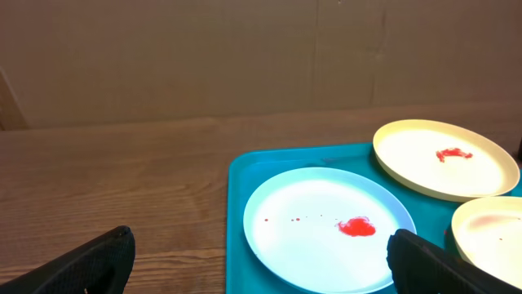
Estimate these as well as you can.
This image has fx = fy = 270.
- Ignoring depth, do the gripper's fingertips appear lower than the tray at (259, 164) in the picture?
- Yes.
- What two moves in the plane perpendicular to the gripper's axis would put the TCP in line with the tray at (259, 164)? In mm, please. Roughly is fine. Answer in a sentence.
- The sideways and vertical offset from the gripper's axis to the tray at (259, 164) is 3 mm to the left and 140 mm down.
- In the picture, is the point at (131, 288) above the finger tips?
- No.
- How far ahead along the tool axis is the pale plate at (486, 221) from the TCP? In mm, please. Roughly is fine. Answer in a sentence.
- In the pointing direction, the distance still to close between the jaws and the pale plate at (486, 221) is 163 mm.
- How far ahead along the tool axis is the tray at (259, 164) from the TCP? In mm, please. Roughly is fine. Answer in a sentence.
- In the pointing direction, the distance still to close between the jaws and the tray at (259, 164) is 301 mm.
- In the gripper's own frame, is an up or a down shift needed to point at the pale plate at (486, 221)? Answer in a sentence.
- For pointing at the pale plate at (486, 221), the required vertical shift in the gripper's frame is down.
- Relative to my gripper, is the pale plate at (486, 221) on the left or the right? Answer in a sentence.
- Measured against the claw, the pale plate at (486, 221) lies right.
